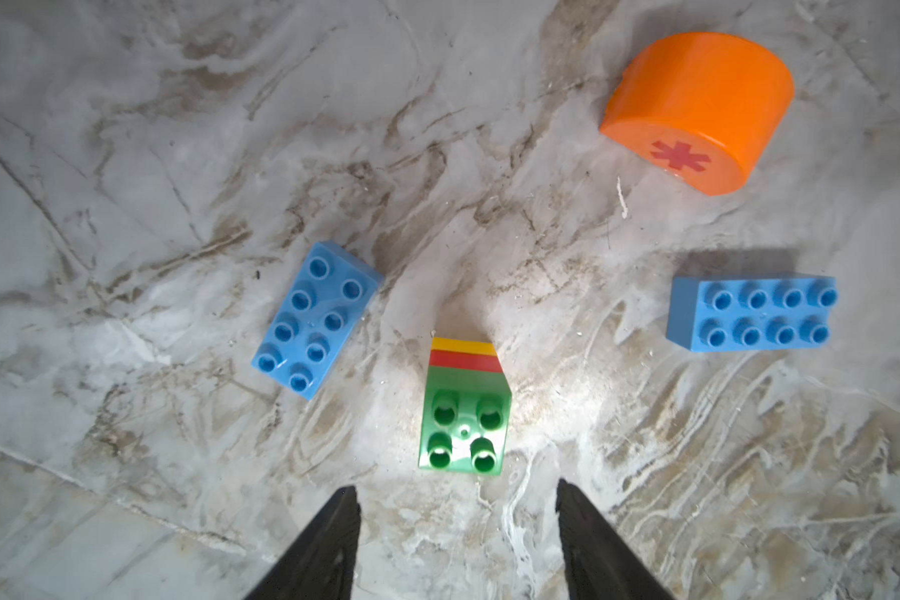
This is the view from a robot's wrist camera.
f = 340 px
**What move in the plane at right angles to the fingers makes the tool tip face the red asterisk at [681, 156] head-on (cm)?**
9.3 centimeters right / 7.8 centimeters up

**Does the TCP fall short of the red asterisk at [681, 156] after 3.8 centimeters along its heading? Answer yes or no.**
Yes

